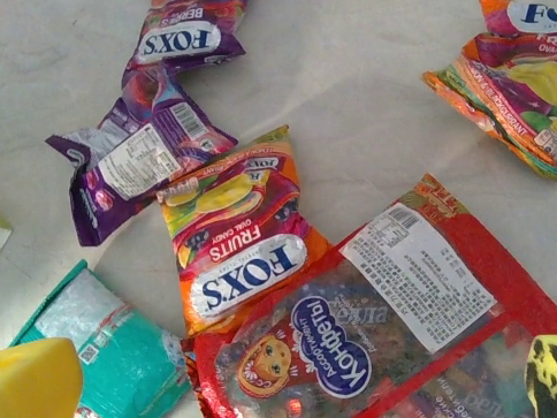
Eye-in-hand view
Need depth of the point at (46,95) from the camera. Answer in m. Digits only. 0.509
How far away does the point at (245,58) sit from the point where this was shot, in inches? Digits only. 18.0
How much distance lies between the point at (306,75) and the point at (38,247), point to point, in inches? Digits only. 12.0
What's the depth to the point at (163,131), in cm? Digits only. 39.1
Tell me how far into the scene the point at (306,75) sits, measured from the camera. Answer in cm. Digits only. 43.1
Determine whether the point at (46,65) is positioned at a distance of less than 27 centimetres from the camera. no
